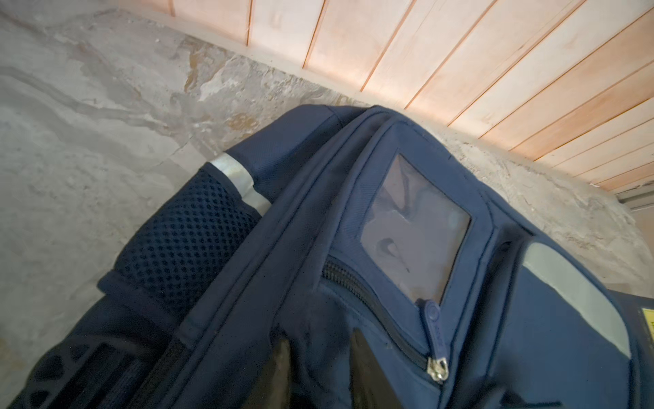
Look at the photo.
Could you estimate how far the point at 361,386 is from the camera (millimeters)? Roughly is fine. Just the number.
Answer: 67
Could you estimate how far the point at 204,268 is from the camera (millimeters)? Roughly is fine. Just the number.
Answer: 113
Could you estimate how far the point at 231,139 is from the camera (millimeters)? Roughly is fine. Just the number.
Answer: 183
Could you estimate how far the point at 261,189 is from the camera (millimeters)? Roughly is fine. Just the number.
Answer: 149
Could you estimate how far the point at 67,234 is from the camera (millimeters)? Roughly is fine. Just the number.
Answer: 128
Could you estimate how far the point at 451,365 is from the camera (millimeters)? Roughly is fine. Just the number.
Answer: 128
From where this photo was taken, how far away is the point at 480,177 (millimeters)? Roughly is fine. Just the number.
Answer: 291
